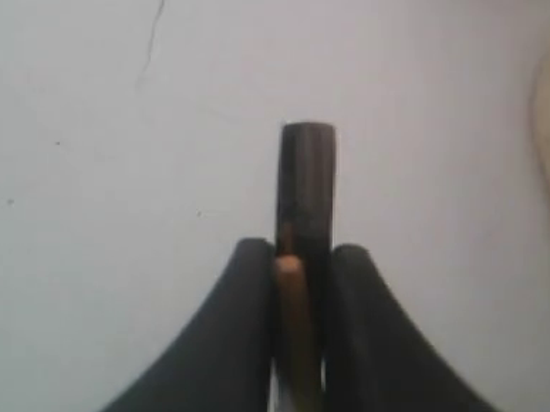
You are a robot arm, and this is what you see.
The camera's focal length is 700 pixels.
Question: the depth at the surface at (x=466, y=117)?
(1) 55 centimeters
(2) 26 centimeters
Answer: (2) 26 centimeters

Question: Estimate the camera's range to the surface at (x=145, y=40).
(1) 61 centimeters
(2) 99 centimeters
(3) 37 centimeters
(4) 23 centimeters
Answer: (4) 23 centimeters

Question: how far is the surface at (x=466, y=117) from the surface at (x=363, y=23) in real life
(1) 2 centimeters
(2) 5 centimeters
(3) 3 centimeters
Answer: (2) 5 centimeters

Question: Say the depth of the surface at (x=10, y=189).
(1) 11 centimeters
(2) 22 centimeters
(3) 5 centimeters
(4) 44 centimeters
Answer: (2) 22 centimeters

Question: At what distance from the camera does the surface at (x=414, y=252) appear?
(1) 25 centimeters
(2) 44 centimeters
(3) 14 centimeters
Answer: (1) 25 centimeters

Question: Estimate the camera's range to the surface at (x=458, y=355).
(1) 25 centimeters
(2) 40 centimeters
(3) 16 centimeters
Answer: (1) 25 centimeters

